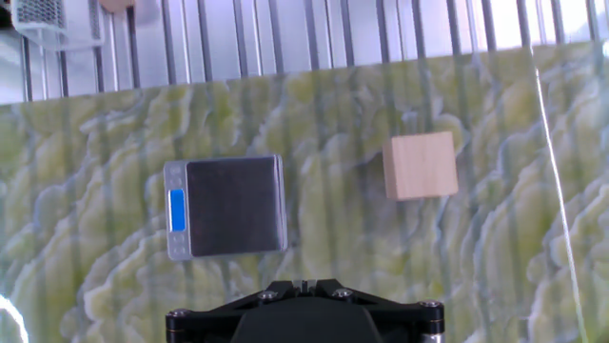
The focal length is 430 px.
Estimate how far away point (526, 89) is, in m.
0.479
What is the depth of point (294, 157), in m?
0.469
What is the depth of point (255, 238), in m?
0.430
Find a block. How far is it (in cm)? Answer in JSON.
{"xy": [420, 163], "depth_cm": 41.4}
